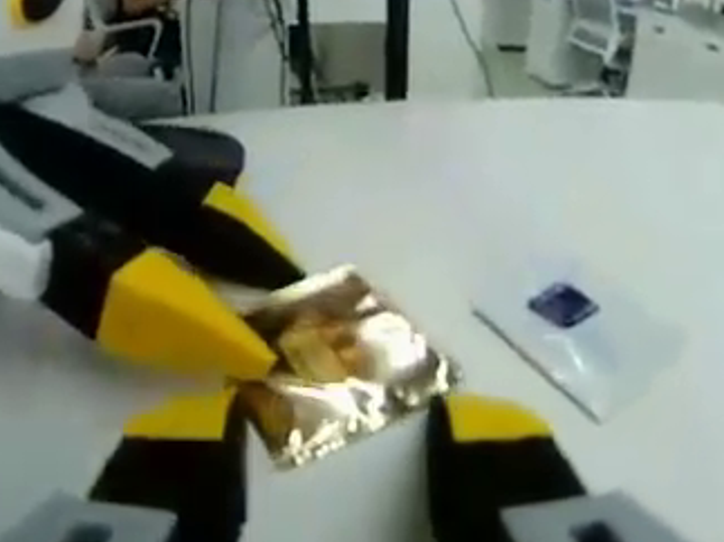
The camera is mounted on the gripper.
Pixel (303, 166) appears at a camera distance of 27 centimetres.
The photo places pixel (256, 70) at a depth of 151 centimetres.
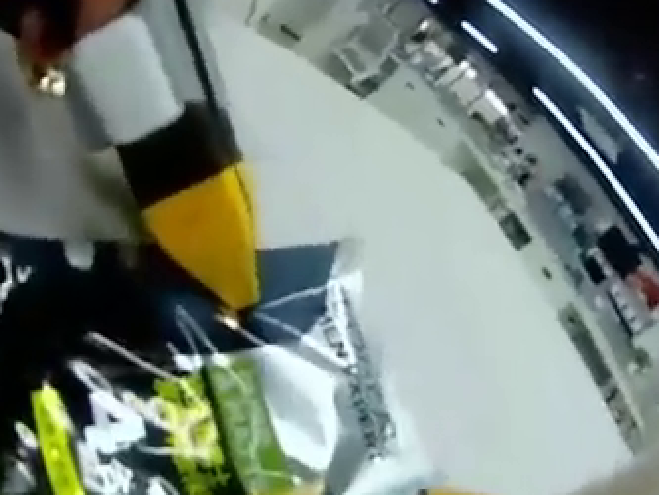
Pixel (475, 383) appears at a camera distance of 35 centimetres.
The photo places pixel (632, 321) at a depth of 374 centimetres.
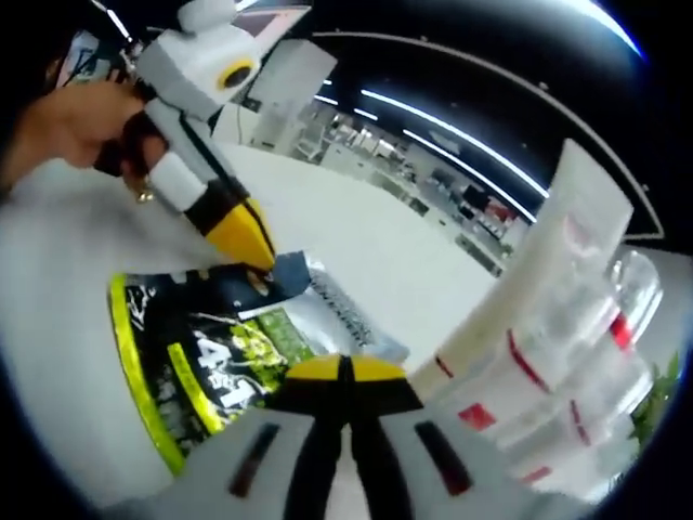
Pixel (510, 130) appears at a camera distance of 244 centimetres.
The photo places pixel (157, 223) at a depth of 16 centimetres.
